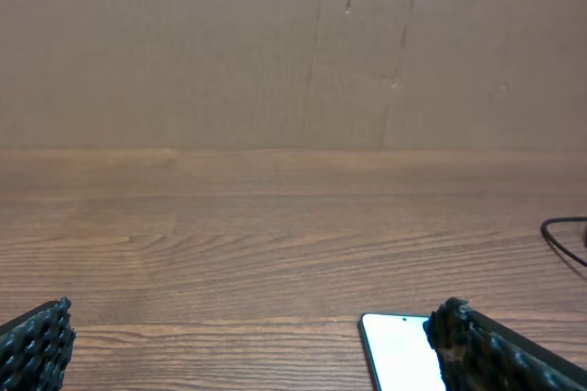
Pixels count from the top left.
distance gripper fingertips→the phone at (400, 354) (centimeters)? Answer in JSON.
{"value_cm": 23.7}
